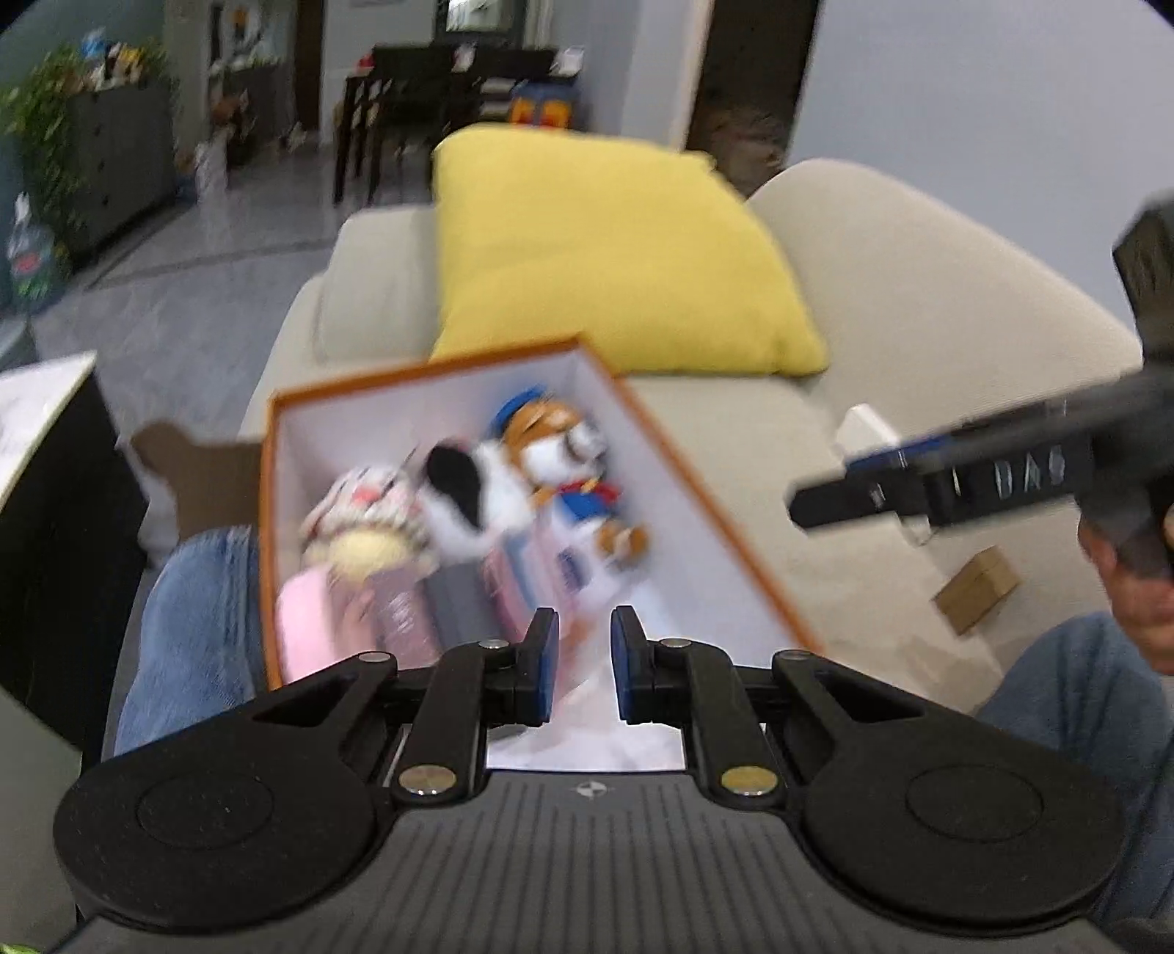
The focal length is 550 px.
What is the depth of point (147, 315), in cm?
129.0
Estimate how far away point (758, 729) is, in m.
0.071
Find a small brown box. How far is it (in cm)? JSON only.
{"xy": [976, 588], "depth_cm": 35.3}
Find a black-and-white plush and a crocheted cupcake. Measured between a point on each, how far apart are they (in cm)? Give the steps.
Black-and-white plush: pixel (470, 500), depth: about 28.8 cm
Crocheted cupcake: pixel (367, 529), depth: about 26.8 cm
Difference across the image: about 5.4 cm
Depth difference = 28.8 - 26.8 = 2.0 cm
Distance = sqrt(difference across the image^2 + depth difference^2) = sqrt(5.4^2 + 2.0^2) = 5.8 cm
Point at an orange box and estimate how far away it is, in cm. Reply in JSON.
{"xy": [660, 502], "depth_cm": 31.0}
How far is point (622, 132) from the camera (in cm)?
167.5
